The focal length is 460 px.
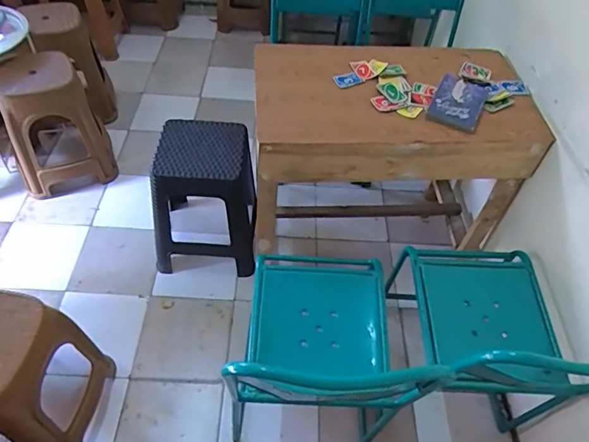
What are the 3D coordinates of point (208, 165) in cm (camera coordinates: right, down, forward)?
(-26.5, -17.0, 140.3)

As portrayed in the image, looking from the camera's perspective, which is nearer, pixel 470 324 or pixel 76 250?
pixel 470 324

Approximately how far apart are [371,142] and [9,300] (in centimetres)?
95.0

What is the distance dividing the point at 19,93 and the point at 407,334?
1640 millimetres

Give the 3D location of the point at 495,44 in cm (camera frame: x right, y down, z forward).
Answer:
(69.9, -61.4, 158.7)

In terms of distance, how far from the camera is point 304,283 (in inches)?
45.99

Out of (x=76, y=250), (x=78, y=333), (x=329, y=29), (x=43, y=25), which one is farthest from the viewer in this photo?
(x=329, y=29)

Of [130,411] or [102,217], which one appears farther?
[102,217]

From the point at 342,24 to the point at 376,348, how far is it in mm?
1989

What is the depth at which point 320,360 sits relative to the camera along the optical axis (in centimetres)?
106.3

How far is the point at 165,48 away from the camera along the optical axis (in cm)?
263.7

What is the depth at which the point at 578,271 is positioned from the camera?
1109 mm

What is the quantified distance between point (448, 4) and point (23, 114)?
74.71 inches

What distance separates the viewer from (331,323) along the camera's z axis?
1108 mm

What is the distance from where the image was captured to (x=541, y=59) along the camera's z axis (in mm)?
1309

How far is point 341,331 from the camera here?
109.8 cm

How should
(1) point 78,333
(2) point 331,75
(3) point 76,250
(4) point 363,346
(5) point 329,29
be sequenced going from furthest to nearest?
(5) point 329,29 → (3) point 76,250 → (2) point 331,75 → (1) point 78,333 → (4) point 363,346

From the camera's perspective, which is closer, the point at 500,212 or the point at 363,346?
the point at 363,346

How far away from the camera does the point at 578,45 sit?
1196 millimetres

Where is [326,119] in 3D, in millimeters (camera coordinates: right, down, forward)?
(87, -279, 1249)

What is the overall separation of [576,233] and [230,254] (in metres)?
1.033

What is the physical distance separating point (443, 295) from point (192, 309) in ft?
2.697

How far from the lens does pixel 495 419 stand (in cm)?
139.4
